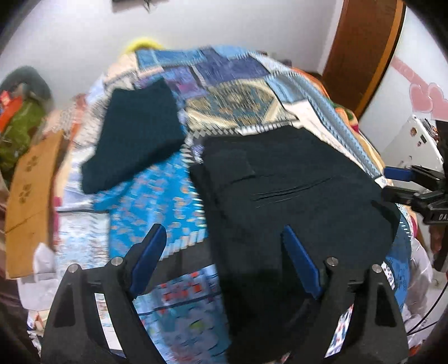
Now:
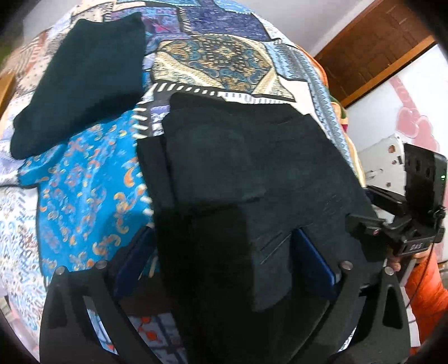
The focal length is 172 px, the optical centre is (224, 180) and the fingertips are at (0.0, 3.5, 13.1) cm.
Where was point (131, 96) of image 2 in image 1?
[177, 143]
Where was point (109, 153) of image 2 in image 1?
[169, 181]
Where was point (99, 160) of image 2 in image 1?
[163, 187]
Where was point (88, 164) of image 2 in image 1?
[153, 191]
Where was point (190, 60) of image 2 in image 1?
[211, 110]
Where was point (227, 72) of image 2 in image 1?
[239, 112]
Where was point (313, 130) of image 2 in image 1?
[308, 138]
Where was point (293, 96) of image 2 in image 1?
[296, 116]
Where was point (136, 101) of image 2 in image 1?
[180, 144]
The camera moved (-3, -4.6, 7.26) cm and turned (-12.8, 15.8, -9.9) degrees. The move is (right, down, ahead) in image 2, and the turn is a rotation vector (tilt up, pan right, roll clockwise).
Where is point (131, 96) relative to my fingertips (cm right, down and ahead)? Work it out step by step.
In image 1: (177, 143)
Lens distortion: too large to triangulate
Depth ≈ 15.5 cm
Right of the camera ≈ -10.3 cm
Down from the camera ≈ -9.4 cm
Offset = (right, down, depth) − fingertips = (-10.3, -9.4, 15.5) − (0.0, 3.5, 13.1) = (-10.3, -12.9, 2.4) cm
Between the fingers? no
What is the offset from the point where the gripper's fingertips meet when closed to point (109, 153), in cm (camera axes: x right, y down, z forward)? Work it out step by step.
In image 1: (169, 181)
Lens distortion: too large to triangulate
Depth ≈ 14.6 cm
Right of the camera ≈ -11.8 cm
Down from the camera ≈ -2.8 cm
Offset = (right, down, depth) − fingertips = (-11.8, -2.8, 14.6) − (0.0, 3.5, 13.1) = (-11.8, -6.3, 1.5) cm
Between the fingers? no
